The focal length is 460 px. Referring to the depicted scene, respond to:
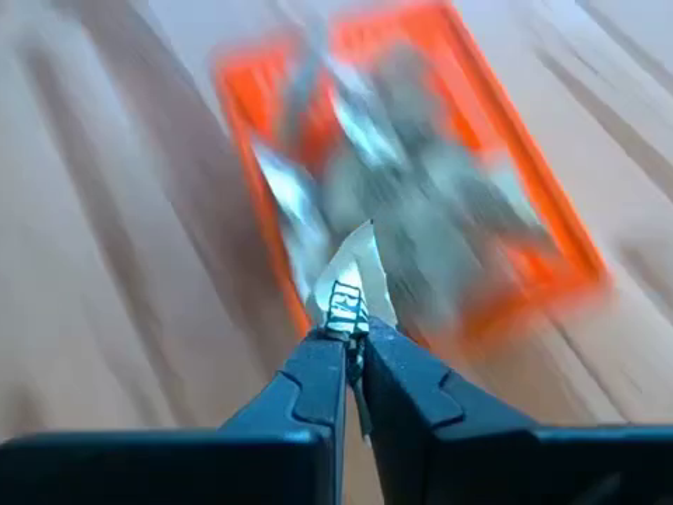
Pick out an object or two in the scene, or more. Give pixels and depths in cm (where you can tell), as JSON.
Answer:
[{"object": "small square orange plastic tray", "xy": [558, 230], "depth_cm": 18.2}, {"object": "pale green-and-white paper sachet", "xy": [347, 278]}]

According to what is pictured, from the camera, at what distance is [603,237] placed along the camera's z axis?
23.2cm

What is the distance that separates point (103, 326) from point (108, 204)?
6.6cm

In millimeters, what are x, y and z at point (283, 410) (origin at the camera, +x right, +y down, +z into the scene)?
(-7, 22, 62)

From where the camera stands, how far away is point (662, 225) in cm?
23.4

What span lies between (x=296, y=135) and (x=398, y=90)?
0.05 m

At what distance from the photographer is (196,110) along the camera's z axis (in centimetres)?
25.7

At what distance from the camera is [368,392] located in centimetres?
9.2

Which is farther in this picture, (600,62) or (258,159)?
(600,62)

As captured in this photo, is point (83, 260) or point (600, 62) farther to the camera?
point (600, 62)

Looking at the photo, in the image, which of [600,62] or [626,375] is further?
[600,62]

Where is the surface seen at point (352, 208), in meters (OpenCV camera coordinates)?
(0.006, -0.018, 0.182)

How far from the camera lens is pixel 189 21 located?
27.6cm

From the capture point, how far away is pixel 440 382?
0.07 metres

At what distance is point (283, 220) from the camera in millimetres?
170

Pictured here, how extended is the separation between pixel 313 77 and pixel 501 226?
10.2 cm

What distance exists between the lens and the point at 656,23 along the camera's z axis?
0.27 meters
